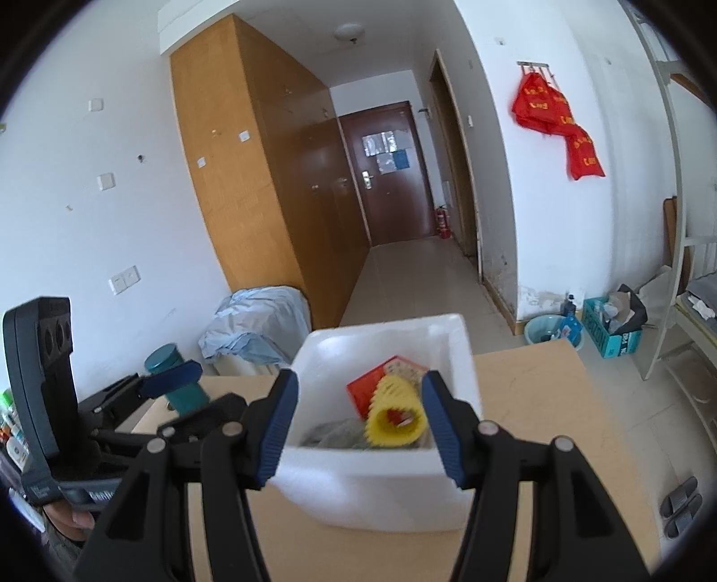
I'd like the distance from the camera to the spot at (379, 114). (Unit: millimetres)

Somewhere near 3128 mm.

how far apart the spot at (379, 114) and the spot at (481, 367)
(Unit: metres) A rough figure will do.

About 3.85 m.

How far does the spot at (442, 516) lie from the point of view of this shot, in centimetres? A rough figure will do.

Around 18 cm.

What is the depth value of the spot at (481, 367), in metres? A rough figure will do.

0.41 m from the camera.

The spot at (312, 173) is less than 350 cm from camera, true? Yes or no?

yes

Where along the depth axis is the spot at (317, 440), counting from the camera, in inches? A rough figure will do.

Looks like 9 in.

